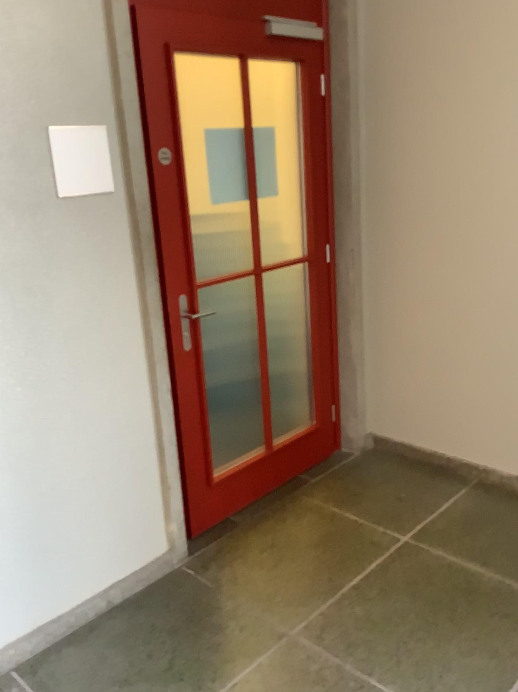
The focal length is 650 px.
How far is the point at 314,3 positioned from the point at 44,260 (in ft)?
5.90

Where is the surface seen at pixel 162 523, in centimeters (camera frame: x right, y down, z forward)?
(-39, 72, 263)

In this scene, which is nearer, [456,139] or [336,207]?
[456,139]

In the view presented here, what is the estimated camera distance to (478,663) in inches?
80.6

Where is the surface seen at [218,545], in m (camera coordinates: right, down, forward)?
(-0.17, 0.85, 2.77)

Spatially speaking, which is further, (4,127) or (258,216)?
(258,216)

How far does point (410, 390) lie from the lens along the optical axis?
3.39 metres

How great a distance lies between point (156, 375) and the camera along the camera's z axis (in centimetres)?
249

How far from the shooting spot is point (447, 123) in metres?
2.88

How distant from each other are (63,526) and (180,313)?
35.6 inches

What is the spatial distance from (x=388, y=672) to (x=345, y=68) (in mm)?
2595

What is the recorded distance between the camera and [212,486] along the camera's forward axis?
9.55 ft

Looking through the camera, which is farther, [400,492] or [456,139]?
[400,492]

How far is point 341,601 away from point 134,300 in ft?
4.37

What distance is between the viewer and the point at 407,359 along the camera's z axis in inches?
132

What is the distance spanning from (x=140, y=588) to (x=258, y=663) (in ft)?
2.02

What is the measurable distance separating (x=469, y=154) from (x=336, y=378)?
1291 millimetres

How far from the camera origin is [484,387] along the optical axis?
10.1 ft

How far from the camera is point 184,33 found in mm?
2427

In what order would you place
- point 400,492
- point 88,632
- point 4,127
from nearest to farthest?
point 4,127 < point 88,632 < point 400,492

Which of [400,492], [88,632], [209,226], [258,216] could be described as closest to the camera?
[88,632]

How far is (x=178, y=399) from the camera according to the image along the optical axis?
2.66 metres

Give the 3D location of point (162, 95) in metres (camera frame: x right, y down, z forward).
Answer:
(-0.35, -0.91, 2.34)
